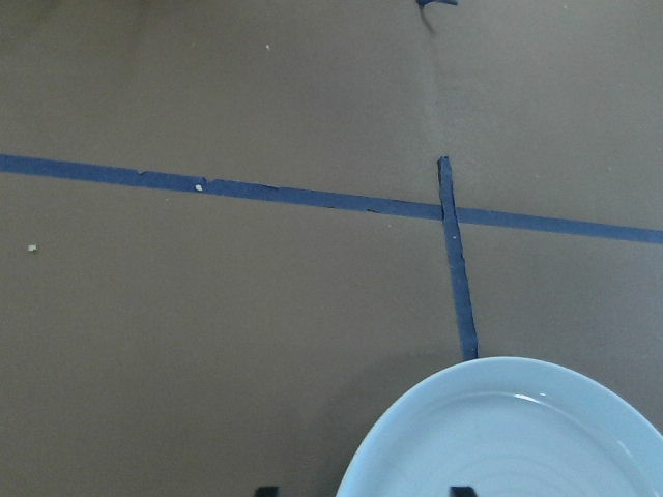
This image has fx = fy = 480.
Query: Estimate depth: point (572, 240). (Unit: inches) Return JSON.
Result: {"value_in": 11.5}
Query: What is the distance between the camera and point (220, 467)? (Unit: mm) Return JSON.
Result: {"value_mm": 196}
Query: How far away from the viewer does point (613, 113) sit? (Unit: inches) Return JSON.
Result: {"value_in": 13.9}
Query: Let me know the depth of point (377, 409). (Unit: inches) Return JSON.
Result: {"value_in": 8.7}
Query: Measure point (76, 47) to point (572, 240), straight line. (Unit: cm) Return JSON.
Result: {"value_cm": 30.6}
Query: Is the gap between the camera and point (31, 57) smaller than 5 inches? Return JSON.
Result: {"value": false}
